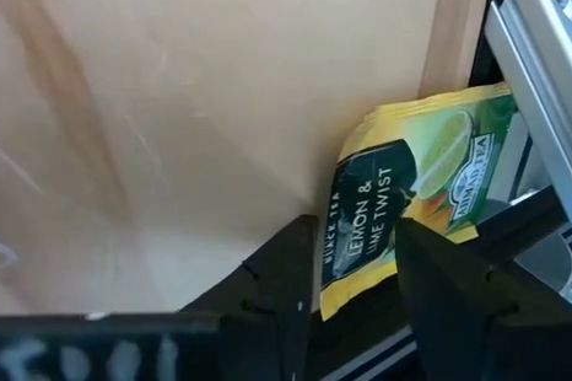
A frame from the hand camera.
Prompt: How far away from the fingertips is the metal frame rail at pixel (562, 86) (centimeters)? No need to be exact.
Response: 7 centimetres.

